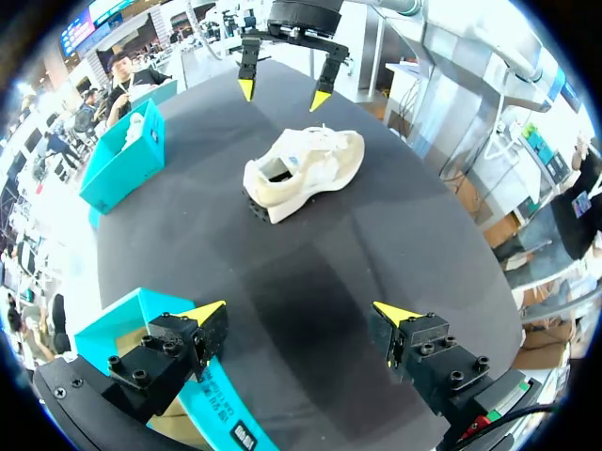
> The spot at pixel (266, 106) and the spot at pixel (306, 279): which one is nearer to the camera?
spot at pixel (306, 279)
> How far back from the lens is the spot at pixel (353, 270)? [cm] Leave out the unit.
33.7
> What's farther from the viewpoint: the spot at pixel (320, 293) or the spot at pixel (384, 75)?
spot at pixel (384, 75)
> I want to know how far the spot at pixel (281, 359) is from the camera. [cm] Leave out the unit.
27.9
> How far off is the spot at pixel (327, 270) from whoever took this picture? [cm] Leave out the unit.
34.0
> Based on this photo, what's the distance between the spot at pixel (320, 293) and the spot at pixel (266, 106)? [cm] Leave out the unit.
59.1
